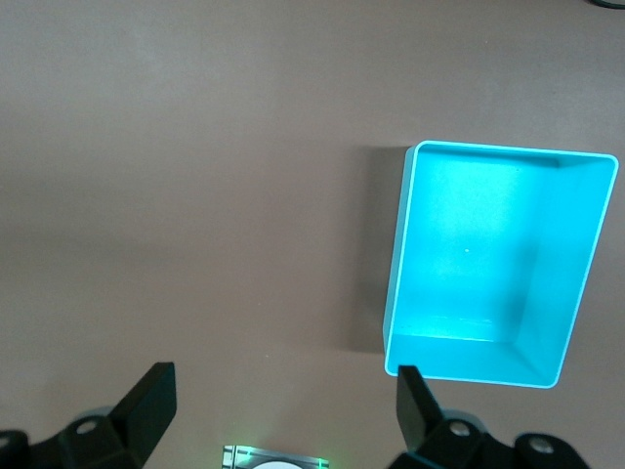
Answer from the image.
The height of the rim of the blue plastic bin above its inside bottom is 10.5 cm.
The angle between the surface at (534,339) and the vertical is 2°.
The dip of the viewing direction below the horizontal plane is 75°.
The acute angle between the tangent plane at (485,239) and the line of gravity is 89°.
